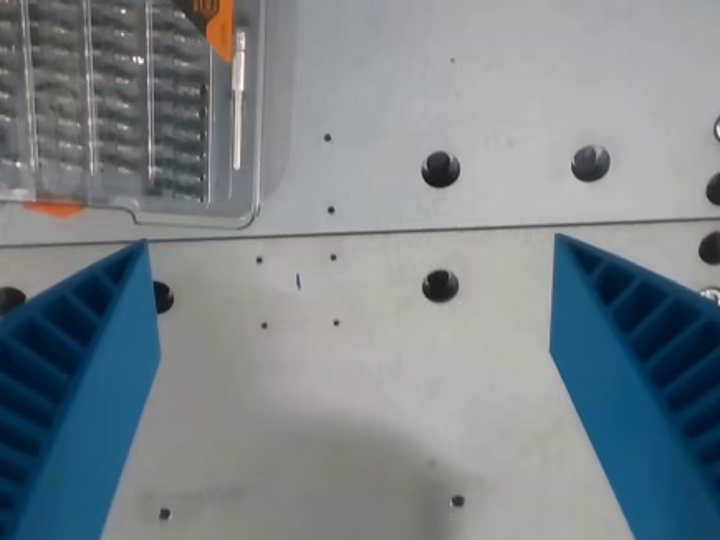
- depth to the spot at x=644, y=214: 0.477 metres.
- the spot at x=363, y=52 observed depth: 0.441 metres.
- camera range to the spot at x=300, y=298: 0.491 metres.
- foreground pick, the spot at x=512, y=446 vs the spot at x=525, y=22: The spot at x=525, y=22.
